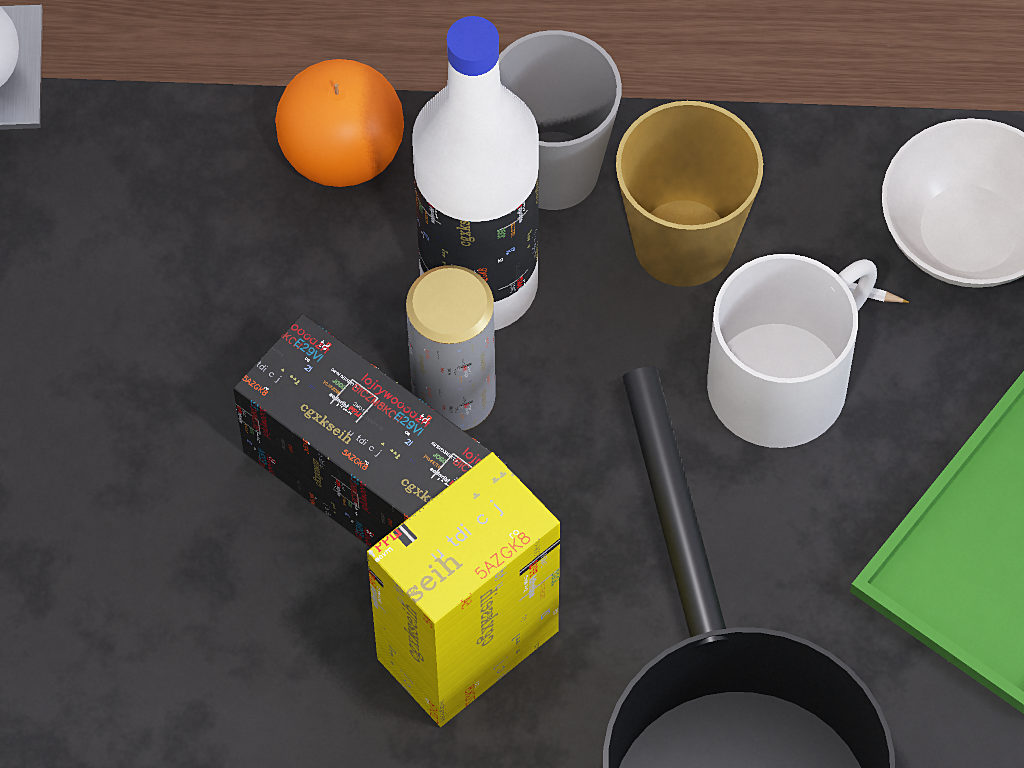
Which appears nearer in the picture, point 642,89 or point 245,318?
point 245,318

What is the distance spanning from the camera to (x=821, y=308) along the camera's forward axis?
7.822ft

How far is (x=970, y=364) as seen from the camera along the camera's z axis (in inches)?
95.12

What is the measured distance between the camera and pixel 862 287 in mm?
2391

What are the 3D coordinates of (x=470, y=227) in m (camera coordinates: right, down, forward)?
(-0.025, -0.095, 2.300)

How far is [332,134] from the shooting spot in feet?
7.913

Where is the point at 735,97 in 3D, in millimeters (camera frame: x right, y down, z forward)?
(205, -262, 3467)

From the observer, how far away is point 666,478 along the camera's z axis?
2.259 m

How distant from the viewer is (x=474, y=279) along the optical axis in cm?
229.3

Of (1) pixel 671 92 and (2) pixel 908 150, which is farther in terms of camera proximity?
(1) pixel 671 92

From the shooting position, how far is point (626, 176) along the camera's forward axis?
238.9 cm

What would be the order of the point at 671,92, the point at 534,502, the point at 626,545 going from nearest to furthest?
1. the point at 534,502
2. the point at 626,545
3. the point at 671,92

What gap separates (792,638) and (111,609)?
0.429 m

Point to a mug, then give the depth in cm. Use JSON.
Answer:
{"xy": [784, 347], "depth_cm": 241.7}

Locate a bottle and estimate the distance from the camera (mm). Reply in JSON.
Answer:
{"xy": [479, 174], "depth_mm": 2251}

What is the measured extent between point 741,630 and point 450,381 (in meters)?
0.245

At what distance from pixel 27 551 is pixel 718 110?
0.513 metres

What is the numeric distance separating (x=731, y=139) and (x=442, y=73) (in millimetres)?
1114

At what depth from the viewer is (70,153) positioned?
2486mm
